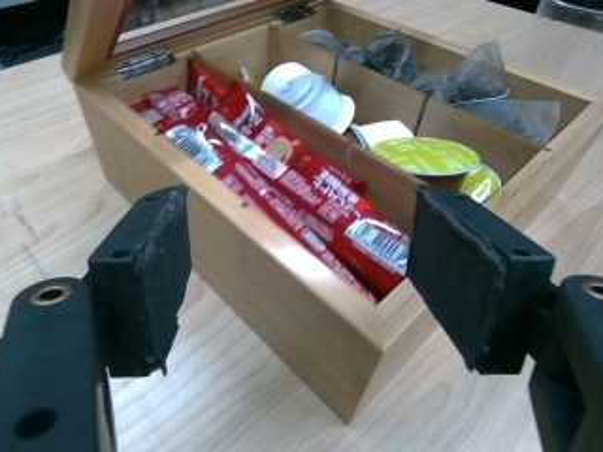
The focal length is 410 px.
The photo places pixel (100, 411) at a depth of 5 cm.
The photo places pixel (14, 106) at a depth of 34 cm.
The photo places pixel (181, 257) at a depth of 10 cm.
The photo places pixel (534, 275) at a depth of 7 cm.
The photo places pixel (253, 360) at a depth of 20 cm.
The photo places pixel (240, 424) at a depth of 18 cm.
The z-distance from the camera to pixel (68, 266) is 23 cm.
